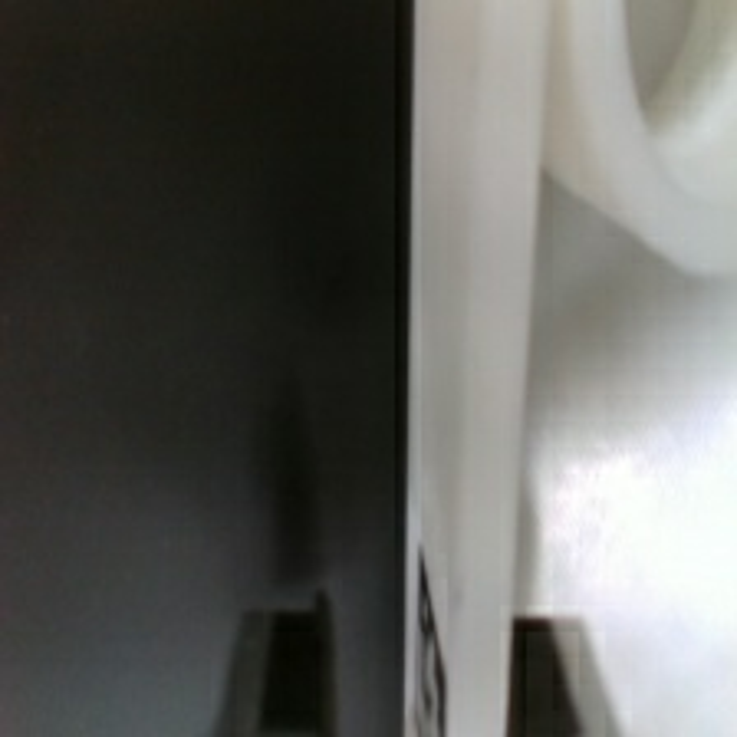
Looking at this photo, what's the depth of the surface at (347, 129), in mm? 88
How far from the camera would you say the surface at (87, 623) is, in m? 0.101
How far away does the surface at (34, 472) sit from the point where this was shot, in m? 0.094
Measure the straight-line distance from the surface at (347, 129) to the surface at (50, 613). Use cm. 7.7
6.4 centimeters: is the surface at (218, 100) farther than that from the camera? yes
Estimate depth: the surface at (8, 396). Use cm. 9.1
